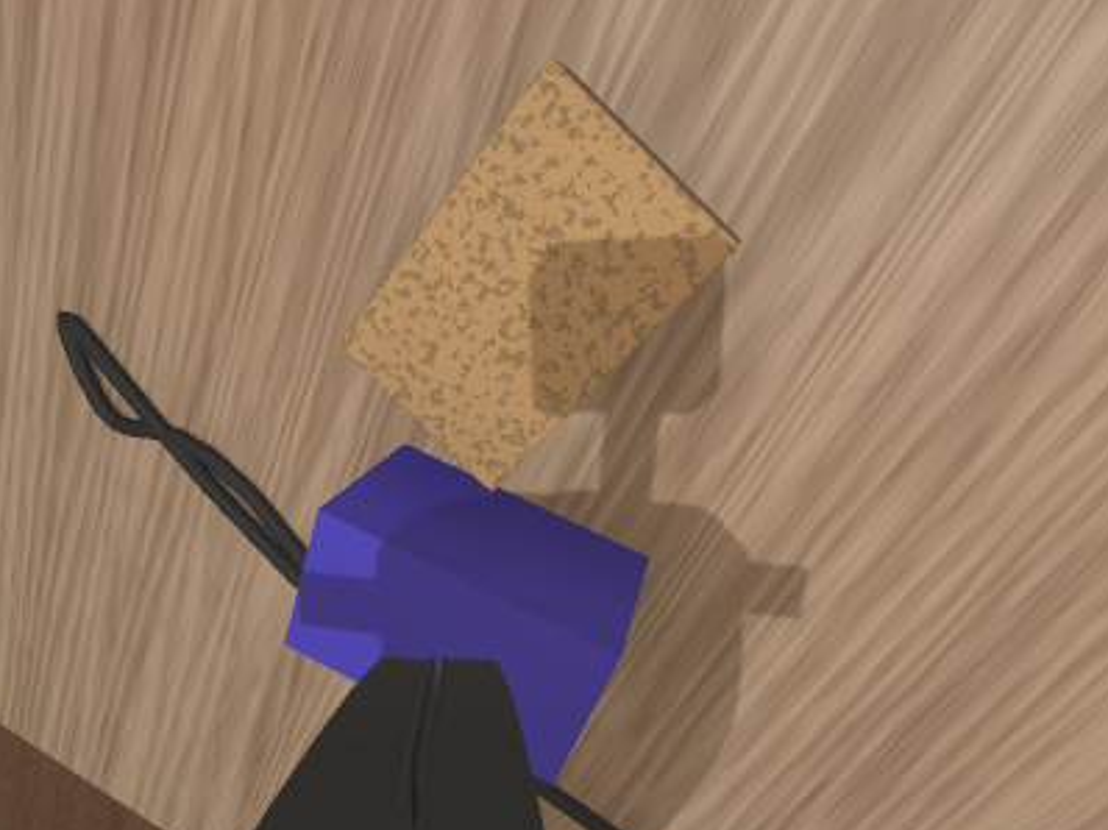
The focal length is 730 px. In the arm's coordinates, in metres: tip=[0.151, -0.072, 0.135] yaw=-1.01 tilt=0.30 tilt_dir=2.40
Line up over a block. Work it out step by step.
Block: at (469, 591)
Going straight down, the gripper lands at: (592, 446)
Error right in the image ≈ -0.019 m
Error up in the image ≈ -0.022 m
Image right, in the arm's axes = (cos(yaw), sin(yaw)) = (cos(-1.01), sin(-1.01)) = (0.532, -0.847)
Image up, in the arm's axes = (-sin(yaw), cos(yaw)) = (0.847, 0.532)
Move = error right × image right + error up × image up = -0.019 × (0.532, -0.847) + (-0.022) × (0.847, 0.532) = (-0.029, 0.004) m
New position = tip + move = (0.151, -0.072) + (-0.029, 0.004) = (0.122, -0.068) m
Length of the move = √((-0.029)² + 0.004²) = 0.029 m
Already lined up (within 0.02 m)? 0.029 ≥ 0.02, so no
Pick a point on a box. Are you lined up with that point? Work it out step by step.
Box: at (535, 277)
Going straight down, the gripper lands at: (592, 446)
Error right in the image ≈ -0.013 m
Error up in the image ≈ 0.051 m
Image right, in the arm's axes = (cos(yaw), sin(yaw)) = (cos(-1.01), sin(-1.01)) = (0.532, -0.847)
Image up, in the arm's axes = (-sin(yaw), cos(yaw)) = (0.847, 0.532)
Move = error right × image right + error up × image up = -0.013 × (0.532, -0.847) + 0.051 × (0.847, 0.532) = (0.036, 0.038) m
New position = tip + move = (0.151, -0.072) + (0.036, 0.038) = (0.187, -0.034) m
Length of the move = √(0.036² + 0.038²) = 0.052 m
Lined up (within 0.02 m)? 0.052 ≥ 0.02, so no
